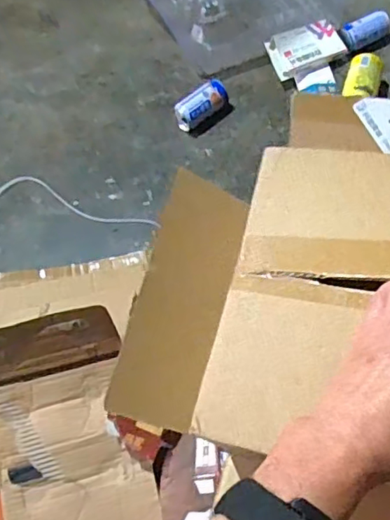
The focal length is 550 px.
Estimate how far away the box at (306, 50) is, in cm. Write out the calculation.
Opposite edges: (270, 62), (338, 33)
True size ≈ 14.7 cm
Apparent size = √((338 − 270)² + (62 − 33)²) = 74 px
Distance = focal length × true size / apparent size = 550 × 14.7 / 74 = 109.3 cm
